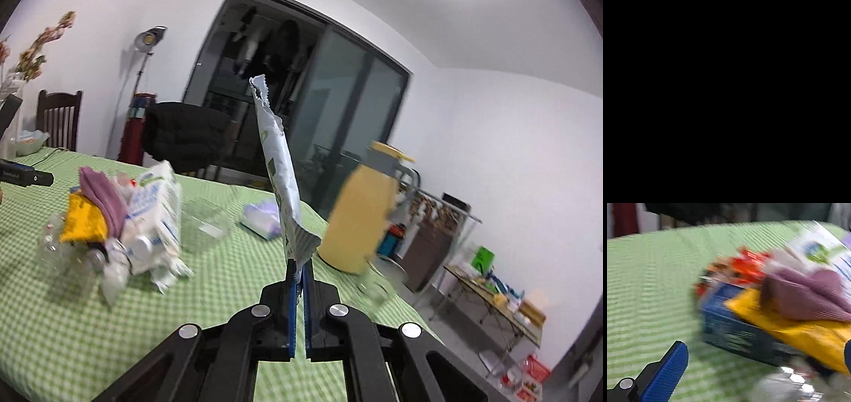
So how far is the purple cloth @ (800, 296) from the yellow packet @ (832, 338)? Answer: 4.8 centimeters.
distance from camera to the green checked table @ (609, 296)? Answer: 32.1 centimeters.
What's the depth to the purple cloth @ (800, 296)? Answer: 16.7 centimeters.
